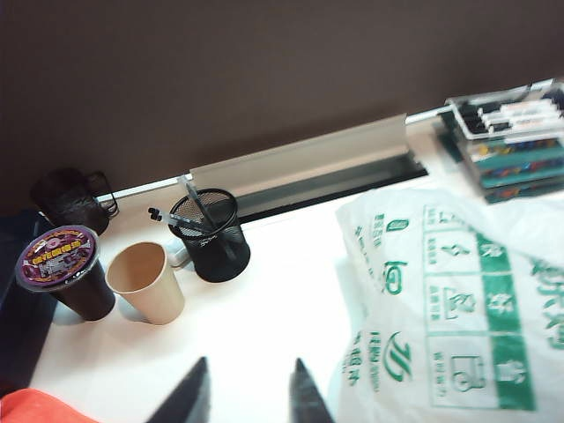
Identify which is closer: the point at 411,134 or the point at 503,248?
the point at 503,248

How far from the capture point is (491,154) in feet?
1.913

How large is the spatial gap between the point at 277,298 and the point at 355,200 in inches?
6.58

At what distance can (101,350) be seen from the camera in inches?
20.02

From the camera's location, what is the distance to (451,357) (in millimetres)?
289

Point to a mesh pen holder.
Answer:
(210,234)

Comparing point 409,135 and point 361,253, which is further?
point 409,135

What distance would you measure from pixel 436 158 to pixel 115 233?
1.768 feet

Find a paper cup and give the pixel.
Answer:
(145, 282)

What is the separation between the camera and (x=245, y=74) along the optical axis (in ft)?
1.926

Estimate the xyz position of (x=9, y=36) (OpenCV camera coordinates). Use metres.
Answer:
(-0.342, -0.215, 0.486)

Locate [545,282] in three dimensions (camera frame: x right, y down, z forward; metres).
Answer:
(0.189, 0.052, 0.298)

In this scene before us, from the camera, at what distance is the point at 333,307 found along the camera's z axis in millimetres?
500

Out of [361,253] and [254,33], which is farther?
[254,33]

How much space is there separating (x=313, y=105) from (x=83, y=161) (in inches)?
14.74

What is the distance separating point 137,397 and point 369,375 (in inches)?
11.27

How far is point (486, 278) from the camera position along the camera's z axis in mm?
312

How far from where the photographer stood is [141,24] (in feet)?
1.675

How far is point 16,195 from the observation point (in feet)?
2.127
